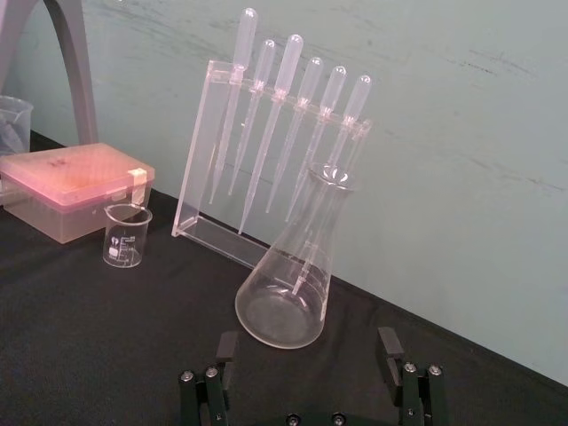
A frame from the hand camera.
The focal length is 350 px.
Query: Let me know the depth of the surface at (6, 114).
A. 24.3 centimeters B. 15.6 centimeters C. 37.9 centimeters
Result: C.
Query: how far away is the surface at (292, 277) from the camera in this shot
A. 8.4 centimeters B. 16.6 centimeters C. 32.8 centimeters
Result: C.
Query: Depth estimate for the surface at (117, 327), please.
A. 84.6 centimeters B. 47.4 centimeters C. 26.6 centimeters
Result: C.
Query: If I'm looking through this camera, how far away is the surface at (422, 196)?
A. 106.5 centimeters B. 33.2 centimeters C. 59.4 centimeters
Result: C.
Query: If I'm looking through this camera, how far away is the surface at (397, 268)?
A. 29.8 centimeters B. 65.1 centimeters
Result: B.
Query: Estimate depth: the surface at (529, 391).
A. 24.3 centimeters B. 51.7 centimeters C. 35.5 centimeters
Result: C.
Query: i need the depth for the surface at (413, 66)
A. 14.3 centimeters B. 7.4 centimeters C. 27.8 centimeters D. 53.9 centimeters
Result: D.
